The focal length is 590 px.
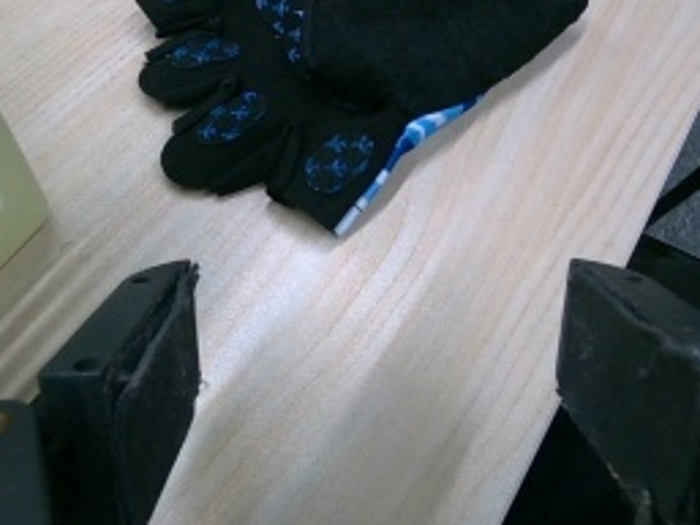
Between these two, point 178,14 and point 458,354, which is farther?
point 178,14

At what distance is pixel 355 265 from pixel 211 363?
0.04 m

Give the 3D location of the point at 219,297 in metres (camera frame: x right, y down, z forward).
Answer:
(-0.029, 0.008, 0.130)

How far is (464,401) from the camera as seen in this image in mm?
124

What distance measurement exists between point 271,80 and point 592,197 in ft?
0.29

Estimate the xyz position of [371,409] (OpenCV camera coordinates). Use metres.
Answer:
(0.004, 0.030, 0.122)

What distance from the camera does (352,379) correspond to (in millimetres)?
124

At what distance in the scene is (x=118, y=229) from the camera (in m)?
0.14

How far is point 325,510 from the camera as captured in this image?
0.368 ft

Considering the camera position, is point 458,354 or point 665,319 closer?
point 665,319

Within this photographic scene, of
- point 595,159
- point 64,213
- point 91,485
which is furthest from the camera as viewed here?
point 595,159

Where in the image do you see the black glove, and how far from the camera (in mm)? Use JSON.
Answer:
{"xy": [355, 53], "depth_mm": 151}

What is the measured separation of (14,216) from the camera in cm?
12.0

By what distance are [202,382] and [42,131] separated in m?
0.08

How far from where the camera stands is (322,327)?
12.9cm

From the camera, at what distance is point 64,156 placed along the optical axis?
0.469 ft

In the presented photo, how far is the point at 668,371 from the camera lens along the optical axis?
0.230 ft

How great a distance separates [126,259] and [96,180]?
0.02 meters
